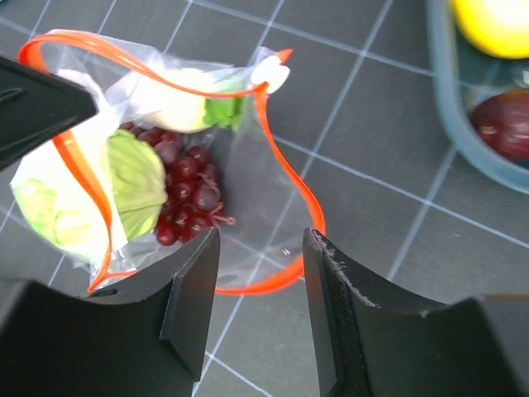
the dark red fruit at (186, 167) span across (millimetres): 21
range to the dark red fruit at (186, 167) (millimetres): 293
